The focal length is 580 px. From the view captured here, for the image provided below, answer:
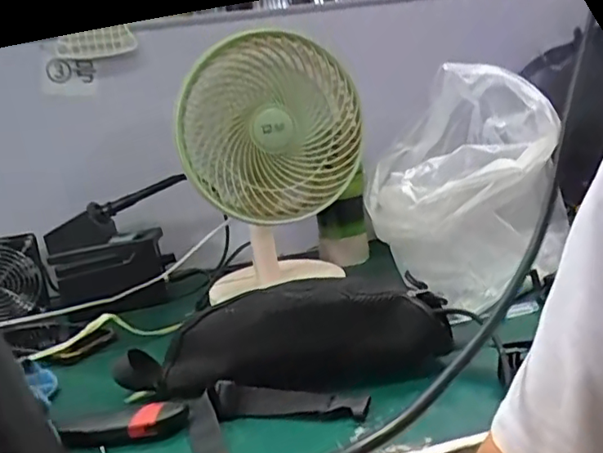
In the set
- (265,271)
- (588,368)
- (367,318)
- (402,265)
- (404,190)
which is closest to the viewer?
(588,368)

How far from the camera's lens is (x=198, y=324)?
56.7 cm

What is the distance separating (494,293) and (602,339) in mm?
446

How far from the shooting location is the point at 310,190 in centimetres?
72.3

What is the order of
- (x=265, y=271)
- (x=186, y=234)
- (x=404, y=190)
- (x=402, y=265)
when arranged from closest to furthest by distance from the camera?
(x=404, y=190) < (x=402, y=265) < (x=265, y=271) < (x=186, y=234)

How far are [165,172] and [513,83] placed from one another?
0.976m

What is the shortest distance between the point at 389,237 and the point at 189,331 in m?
0.325

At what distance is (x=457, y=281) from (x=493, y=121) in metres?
0.204

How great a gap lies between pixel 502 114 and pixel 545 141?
0.215ft

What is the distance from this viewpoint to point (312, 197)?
73.0 centimetres

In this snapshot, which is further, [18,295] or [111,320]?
[18,295]

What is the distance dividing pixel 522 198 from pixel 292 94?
35.3 cm

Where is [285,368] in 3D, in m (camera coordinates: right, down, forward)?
(-0.015, 0.131, 0.542)

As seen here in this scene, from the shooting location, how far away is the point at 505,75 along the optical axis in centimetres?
70.9

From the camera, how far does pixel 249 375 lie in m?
0.542

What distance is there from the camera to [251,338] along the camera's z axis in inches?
21.49

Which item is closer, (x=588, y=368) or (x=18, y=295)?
(x=588, y=368)

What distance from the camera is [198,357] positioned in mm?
561

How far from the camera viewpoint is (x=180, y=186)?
2.792ft

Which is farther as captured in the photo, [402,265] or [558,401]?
[402,265]

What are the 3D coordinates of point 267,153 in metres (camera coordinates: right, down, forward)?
(-0.040, -0.087, 0.696)

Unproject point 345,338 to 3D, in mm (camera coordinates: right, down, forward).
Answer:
(41, 105, 544)

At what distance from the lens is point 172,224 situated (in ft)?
3.054
